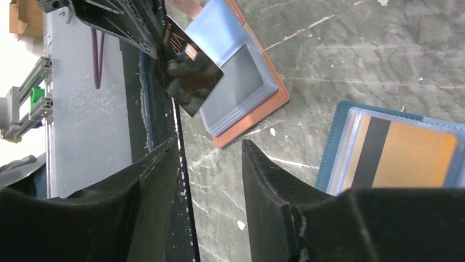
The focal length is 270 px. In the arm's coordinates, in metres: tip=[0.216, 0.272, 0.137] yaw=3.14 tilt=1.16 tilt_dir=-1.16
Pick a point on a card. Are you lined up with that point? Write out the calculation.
Card: at (402, 153)
Going straight down, the gripper lands at: (308, 145)
Gap right in the picture ≈ 0.073 m
Gap up in the picture ≈ -0.006 m
Picture right, in the arm's axes = (cos(yaw), sin(yaw)) = (cos(3.14), sin(3.14)) = (-1.000, 0.002)
Picture up, in the arm's axes = (-sin(yaw), cos(yaw)) = (-0.002, -1.000)
Move = gap right · picture right + gap up · picture up = 0.073 · (-1.000, 0.002) + (-0.006) · (-0.002, -1.000) = (-0.073, 0.006) m
Target = tip + move = (0.216, 0.272) + (-0.073, 0.006) = (0.143, 0.278) m
Distance to move = √((-0.073)² + 0.006²) = 0.073 m
Lined up (within 0.02 m)? 0.073 ≥ 0.02, so no
